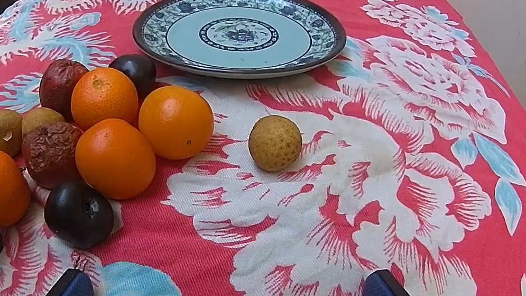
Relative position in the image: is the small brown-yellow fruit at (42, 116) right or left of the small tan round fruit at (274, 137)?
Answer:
left
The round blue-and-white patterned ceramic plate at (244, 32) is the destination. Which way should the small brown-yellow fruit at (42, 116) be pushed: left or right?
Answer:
right
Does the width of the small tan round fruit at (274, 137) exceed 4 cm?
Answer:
nope
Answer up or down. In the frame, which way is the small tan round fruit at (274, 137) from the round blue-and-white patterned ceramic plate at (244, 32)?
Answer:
down
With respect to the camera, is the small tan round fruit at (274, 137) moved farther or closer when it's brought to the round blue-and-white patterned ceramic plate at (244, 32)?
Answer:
farther
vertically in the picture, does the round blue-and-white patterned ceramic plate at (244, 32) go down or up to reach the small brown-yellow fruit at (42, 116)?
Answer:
down
